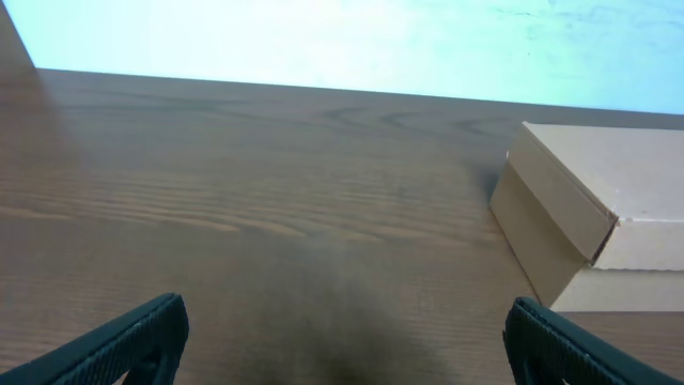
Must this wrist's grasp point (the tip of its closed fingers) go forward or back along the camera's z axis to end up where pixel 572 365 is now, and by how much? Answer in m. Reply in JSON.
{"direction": "back", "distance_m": 0.025}

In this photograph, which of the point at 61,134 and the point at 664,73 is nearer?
the point at 61,134

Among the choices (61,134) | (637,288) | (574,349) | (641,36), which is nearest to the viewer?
(574,349)

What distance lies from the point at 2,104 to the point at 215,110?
29.8 centimetres

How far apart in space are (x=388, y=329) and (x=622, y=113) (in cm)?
60.4

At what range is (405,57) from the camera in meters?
0.56

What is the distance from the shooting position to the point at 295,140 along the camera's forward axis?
1.502 ft

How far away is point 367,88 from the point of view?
59.4 cm

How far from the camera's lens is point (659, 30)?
1.704 ft

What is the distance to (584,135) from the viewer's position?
0.980 ft

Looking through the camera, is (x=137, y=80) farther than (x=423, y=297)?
Yes

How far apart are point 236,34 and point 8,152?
33.5cm

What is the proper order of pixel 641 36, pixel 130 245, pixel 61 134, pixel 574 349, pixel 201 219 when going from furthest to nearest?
pixel 641 36
pixel 61 134
pixel 201 219
pixel 130 245
pixel 574 349

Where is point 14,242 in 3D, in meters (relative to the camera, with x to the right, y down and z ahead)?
(-0.288, 0.043, 0.300)

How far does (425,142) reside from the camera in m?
0.47

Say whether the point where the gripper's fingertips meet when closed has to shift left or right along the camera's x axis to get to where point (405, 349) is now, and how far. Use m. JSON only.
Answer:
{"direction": "right", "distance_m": 0.044}

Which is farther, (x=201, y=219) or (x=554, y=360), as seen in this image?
(x=201, y=219)

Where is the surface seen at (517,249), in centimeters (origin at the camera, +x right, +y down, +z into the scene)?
(16.0, 5.2, 31.8)

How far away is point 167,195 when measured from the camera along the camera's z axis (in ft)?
1.18

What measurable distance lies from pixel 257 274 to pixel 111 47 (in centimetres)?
52.2

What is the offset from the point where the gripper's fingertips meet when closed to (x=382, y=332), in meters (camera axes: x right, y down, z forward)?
(0.029, 0.068, 0.160)

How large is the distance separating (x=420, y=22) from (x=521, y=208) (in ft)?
1.15

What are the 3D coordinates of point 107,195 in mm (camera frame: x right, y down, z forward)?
(-244, 2, 354)

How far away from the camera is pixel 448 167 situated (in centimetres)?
42.9

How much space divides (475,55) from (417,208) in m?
0.33

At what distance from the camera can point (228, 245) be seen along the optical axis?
31.1 cm

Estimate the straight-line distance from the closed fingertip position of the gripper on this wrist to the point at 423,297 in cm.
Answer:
20.3
